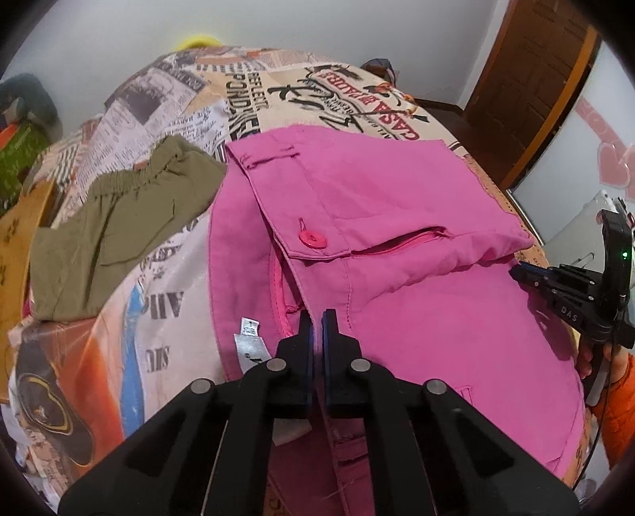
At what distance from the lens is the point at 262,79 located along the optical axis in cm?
38.3

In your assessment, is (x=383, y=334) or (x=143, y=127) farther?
(x=143, y=127)

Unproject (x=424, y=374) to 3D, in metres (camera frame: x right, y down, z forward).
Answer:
(0.058, 0.065, 0.112)

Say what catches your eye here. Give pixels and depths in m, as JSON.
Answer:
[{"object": "white label", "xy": [248, 341], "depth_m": 0.106}, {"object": "printed blanket", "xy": [159, 278], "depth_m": 0.140}, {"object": "pink button", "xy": [312, 238], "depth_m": 0.139}]

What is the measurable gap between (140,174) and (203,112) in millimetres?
151

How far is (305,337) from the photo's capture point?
0.307ft

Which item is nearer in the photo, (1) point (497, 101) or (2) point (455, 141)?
(2) point (455, 141)

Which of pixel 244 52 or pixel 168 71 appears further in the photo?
pixel 244 52

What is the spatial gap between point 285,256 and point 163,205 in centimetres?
20.6

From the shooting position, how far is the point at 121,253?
0.21 m

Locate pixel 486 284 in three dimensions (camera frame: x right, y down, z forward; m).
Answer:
(0.149, 0.025, 0.177)

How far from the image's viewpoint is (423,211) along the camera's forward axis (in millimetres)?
173

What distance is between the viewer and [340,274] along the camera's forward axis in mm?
135

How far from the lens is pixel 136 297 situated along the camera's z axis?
15.6cm

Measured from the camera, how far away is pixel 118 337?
0.14 meters

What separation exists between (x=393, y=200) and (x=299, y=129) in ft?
0.40

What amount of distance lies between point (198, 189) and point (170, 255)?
0.303 ft

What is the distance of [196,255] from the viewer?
149 millimetres
